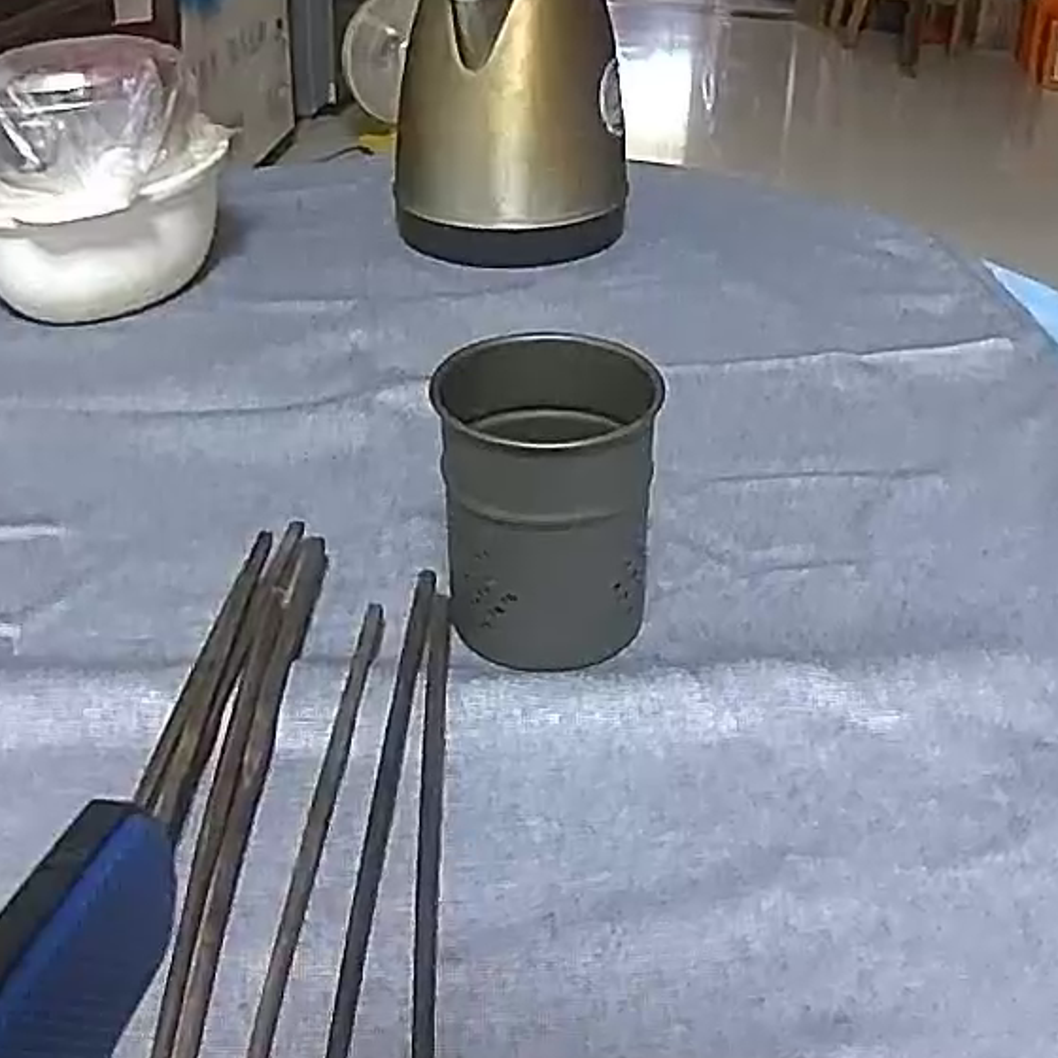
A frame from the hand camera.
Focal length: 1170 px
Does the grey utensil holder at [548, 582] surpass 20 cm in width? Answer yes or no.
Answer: No.
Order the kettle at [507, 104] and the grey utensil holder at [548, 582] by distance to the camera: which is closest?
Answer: The grey utensil holder.
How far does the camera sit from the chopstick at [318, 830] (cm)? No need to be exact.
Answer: 35 cm.
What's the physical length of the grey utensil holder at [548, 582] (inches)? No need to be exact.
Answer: 5 in.
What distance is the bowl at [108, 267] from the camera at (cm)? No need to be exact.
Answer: 63 cm.
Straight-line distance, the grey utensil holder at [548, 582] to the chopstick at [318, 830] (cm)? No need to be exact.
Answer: 12 cm.
